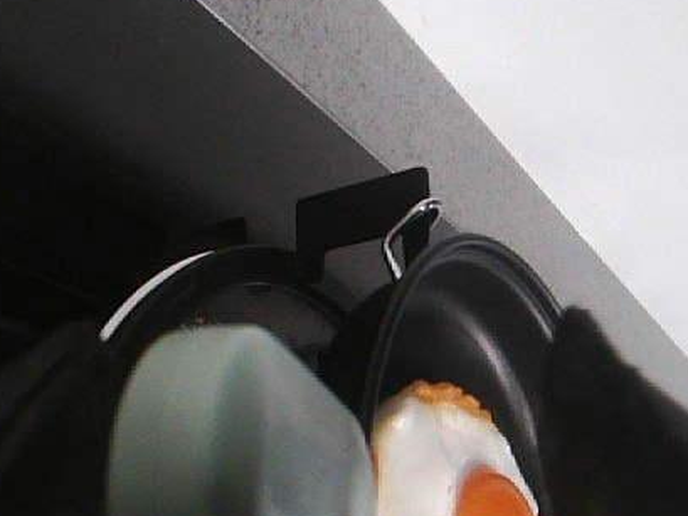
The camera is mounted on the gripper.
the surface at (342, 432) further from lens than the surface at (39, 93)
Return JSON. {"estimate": false}
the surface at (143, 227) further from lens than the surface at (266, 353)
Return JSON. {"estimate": true}
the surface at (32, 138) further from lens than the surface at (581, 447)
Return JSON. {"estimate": true}
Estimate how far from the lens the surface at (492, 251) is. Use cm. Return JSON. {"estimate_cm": 24.9}
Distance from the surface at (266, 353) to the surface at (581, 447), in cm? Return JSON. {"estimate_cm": 3.9}
